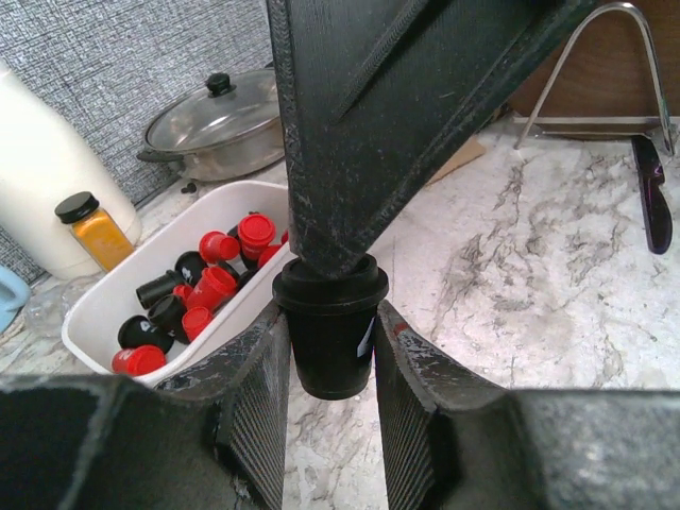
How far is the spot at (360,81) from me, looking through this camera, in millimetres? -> Around 90 millimetres
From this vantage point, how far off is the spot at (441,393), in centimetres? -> Around 7.0 centimetres
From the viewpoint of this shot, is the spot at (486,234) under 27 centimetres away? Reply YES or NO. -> NO
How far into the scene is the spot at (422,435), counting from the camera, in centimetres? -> Around 7.4 centimetres
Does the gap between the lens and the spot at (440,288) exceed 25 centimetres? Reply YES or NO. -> YES
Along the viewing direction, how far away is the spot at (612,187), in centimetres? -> Around 42.0 centimetres
